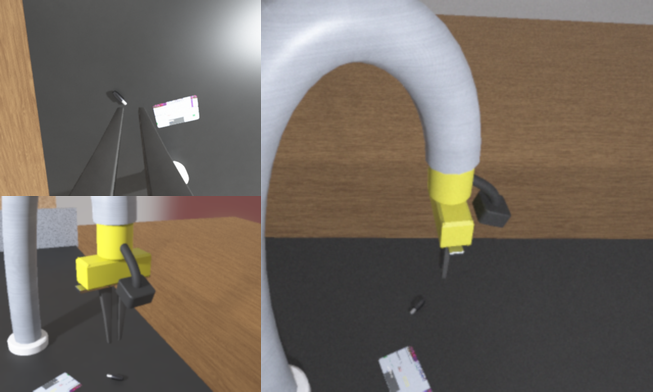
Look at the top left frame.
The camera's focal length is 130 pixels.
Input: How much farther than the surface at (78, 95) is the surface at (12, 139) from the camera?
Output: Around 91.8 cm deeper.
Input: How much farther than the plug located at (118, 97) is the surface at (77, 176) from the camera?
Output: Around 9.8 cm deeper.
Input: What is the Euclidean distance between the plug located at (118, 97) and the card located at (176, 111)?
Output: Just about 12.1 cm.
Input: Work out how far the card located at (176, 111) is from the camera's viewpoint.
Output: It's 25.8 cm away.
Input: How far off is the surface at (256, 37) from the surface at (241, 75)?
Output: It comes to 6.2 cm.
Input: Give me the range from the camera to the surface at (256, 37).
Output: It's about 20.6 cm away.
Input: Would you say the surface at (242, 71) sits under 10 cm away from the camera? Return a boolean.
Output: False
